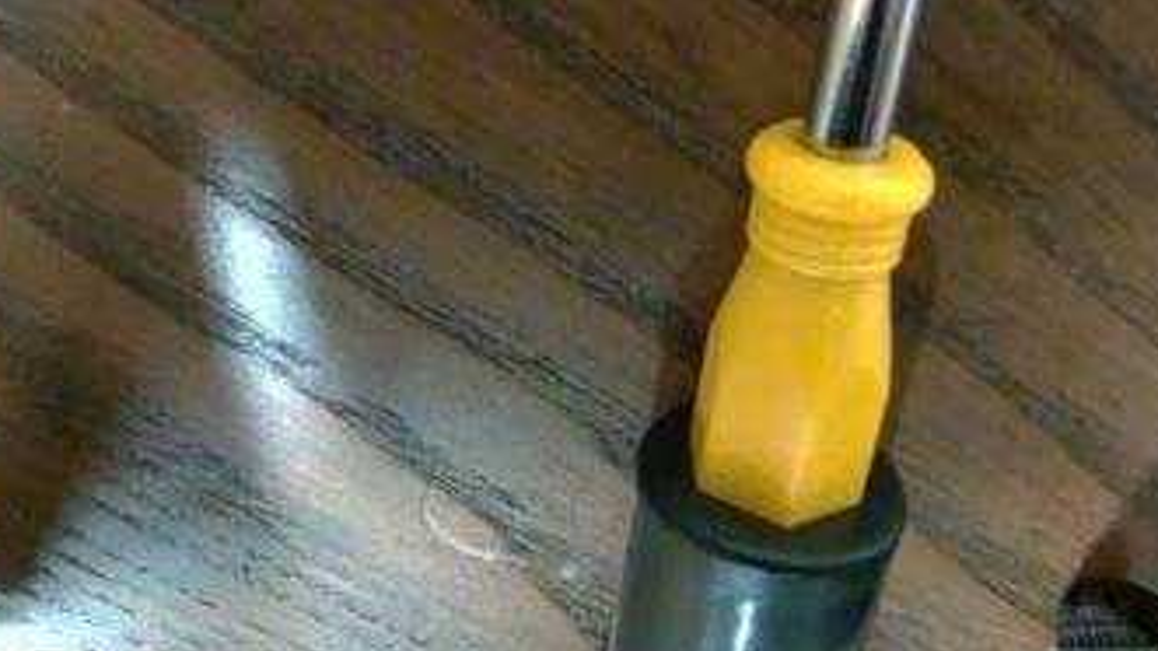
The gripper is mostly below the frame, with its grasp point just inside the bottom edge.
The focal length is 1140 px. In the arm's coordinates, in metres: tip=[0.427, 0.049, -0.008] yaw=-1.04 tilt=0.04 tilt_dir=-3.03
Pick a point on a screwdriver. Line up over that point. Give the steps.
Screwdriver: at (771, 505)
Spot straight below the gripper: (509, 606)
Offset right in the picture ≈ 0.017 m
Offset up in the picture ≈ 0.025 m
Picture right, in the arm's axes = (cos(yaw), sin(yaw)) = (cos(-1.04), sin(-1.04)) = (0.506, -0.862)
Picture up, in the arm's axes = (-sin(yaw), cos(yaw)) = (0.862, 0.506)
Move = offset right · picture right + offset up · picture up = 0.017 · (0.506, -0.862) + 0.025 · (0.862, 0.506) = (0.030, -0.002) m
Goal = tip + move = (0.427, 0.049) + (0.030, -0.002) = (0.457, 0.047) m
Distance to move = √(0.030² + (-0.002)²) = 0.030 m
Already lined up (within 0.02 m)? 0.030 ≥ 0.02, so no
